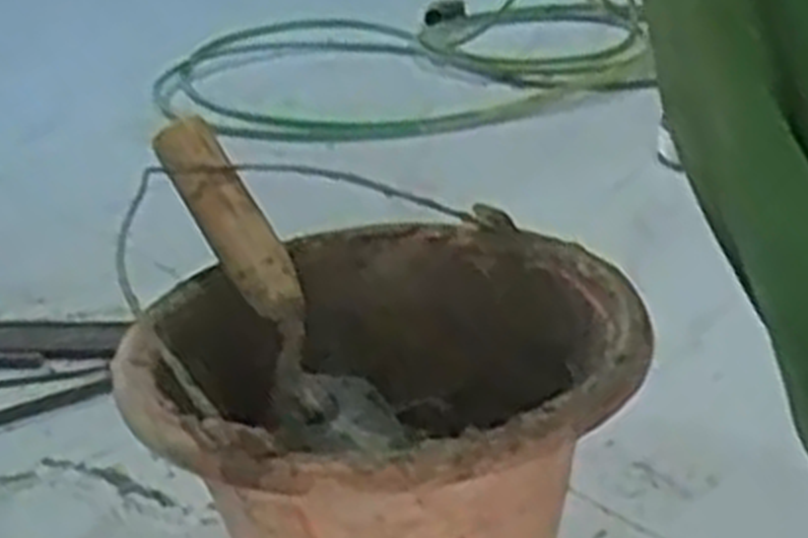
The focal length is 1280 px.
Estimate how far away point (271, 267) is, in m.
0.68
